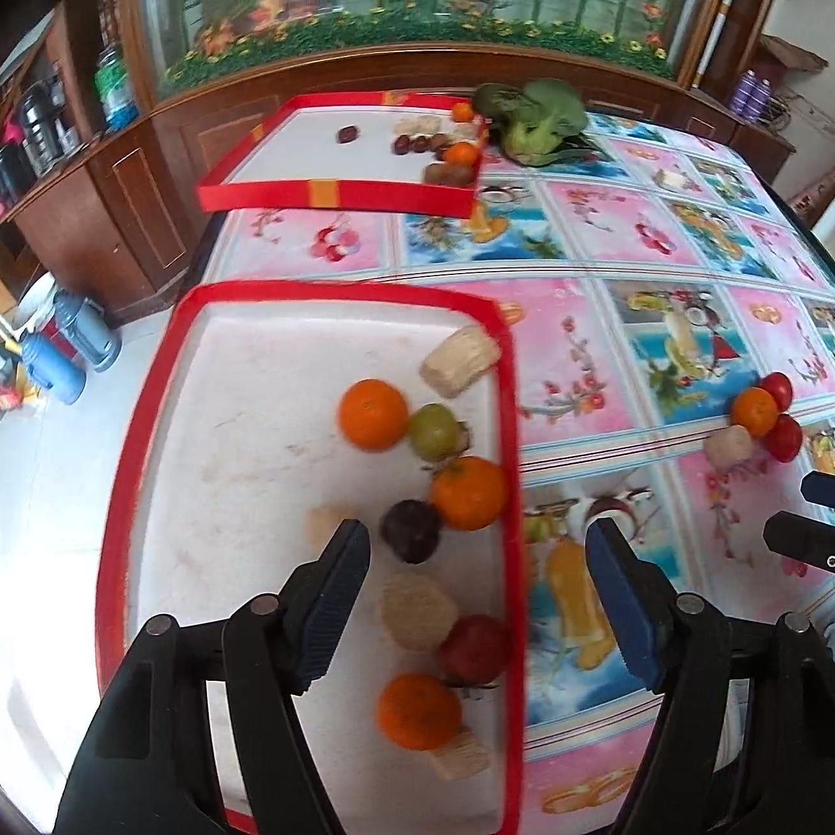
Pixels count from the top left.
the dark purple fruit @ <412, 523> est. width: 3 cm
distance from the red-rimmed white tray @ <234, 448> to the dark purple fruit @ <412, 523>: 11 cm
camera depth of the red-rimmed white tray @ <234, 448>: 19 cm
